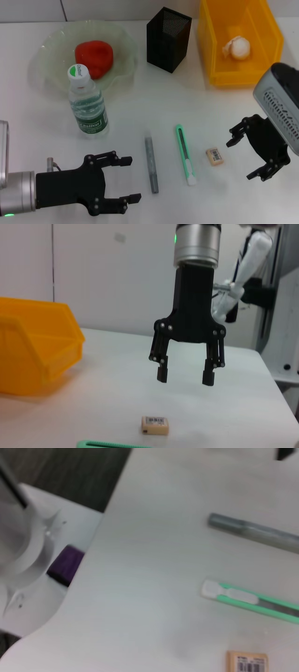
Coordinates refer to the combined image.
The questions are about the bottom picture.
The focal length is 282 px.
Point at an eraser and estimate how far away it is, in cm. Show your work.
Position in the image: (248, 662)
Edges: (226, 661), (268, 661)
Apparent size = 268 − 226 = 42 px
Actual size ≈ 3.5 cm
Distance from the camera = focal length × actual size ÷ apparent size = 282 × 3.5 ÷ 42 = 23.5 cm
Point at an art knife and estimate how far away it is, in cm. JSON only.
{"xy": [252, 598], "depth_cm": 25.6}
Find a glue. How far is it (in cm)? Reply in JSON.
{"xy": [254, 533], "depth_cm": 27.0}
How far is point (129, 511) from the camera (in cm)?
27.5
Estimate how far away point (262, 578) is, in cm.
26.6
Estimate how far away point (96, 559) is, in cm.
25.8
